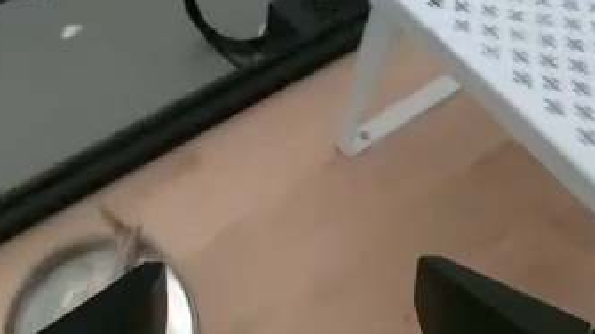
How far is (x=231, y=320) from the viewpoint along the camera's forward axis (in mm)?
303

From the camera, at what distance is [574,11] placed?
9.59 inches

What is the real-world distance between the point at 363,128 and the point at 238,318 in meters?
0.143

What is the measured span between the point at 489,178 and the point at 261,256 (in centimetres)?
14.8

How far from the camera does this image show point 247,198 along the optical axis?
34.0cm

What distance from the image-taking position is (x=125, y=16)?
153.2cm

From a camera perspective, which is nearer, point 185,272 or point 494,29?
point 494,29

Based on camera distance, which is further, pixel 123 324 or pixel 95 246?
pixel 95 246

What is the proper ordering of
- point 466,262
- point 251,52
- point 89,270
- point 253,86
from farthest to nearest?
point 251,52 → point 253,86 → point 466,262 → point 89,270

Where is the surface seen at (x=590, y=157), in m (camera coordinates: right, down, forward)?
(0.100, -0.003, 0.211)

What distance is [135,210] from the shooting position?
32.9 cm

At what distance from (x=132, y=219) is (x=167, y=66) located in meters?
1.193

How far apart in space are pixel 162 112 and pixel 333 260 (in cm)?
14.0

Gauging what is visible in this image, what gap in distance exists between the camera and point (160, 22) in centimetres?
153.1

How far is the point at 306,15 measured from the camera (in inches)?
31.81

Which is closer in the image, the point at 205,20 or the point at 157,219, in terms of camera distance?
the point at 157,219

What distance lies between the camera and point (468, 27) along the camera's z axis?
0.774ft

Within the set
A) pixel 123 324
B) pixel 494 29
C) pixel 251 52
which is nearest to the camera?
pixel 123 324

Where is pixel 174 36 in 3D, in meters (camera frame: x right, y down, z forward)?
(-0.328, -0.346, 1.510)

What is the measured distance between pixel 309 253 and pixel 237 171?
0.219ft

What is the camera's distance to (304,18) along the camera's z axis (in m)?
0.804

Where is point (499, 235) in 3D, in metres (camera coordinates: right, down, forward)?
(0.115, 0.040, 0.345)

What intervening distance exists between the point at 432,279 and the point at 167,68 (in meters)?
1.428
